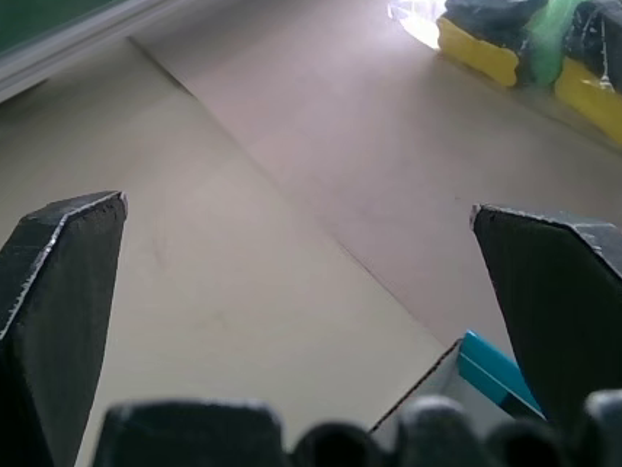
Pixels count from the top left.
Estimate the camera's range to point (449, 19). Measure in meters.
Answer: 0.408m
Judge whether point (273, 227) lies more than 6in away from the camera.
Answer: yes
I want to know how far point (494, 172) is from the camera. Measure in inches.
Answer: 13.7in
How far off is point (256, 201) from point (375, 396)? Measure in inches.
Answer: 5.0in
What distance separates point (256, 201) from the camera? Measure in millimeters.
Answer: 322mm
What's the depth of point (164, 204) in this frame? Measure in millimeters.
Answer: 316mm
